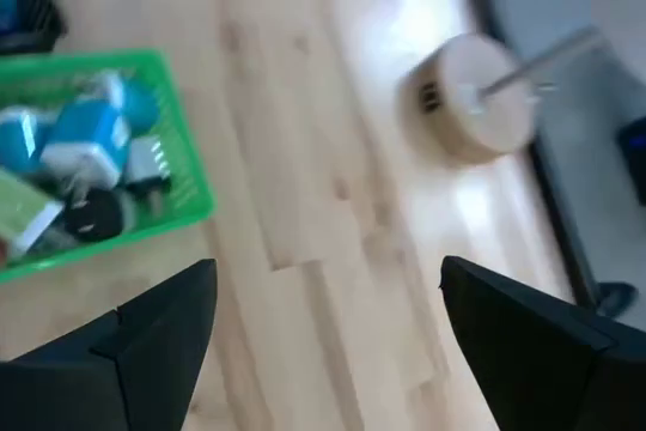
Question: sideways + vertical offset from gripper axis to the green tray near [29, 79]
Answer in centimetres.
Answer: 16.7 cm left and 4.9 cm up

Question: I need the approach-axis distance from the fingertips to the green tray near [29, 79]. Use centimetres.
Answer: About 13.8 cm

